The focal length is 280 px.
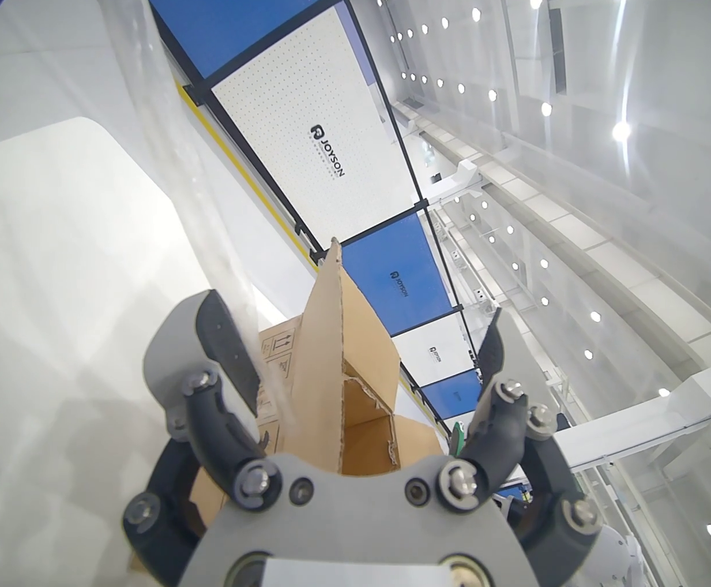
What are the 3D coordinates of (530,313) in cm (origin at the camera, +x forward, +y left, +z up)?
(861.5, -559.0, -63.3)

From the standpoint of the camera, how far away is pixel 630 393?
6261mm

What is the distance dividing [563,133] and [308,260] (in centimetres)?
774.6

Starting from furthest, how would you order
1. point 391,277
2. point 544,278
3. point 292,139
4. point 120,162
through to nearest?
point 544,278 > point 391,277 > point 292,139 > point 120,162

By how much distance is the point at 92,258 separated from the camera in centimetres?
29.5

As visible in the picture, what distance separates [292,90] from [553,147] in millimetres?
8020

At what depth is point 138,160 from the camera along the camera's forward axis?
119.8cm

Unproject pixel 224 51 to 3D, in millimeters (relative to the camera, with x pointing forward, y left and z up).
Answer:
(1637, 814, 1486)

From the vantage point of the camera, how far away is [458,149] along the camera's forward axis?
9.649 meters

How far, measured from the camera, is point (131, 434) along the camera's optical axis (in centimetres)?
26.4

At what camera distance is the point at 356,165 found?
2.124 meters

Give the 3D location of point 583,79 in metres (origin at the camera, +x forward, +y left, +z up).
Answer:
(5.371, -4.866, 4.595)

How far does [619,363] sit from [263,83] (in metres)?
8.857

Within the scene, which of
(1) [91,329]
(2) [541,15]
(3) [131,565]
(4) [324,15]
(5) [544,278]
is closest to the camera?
(3) [131,565]

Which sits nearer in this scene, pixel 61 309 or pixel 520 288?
pixel 61 309

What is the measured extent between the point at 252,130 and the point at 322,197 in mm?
676

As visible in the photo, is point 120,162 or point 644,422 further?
point 644,422

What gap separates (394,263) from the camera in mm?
2755

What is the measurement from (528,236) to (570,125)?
9.817ft

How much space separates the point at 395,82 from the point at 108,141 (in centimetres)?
1304.5

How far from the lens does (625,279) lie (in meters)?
5.626

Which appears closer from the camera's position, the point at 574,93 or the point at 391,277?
the point at 391,277

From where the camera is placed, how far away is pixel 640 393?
228.76 inches
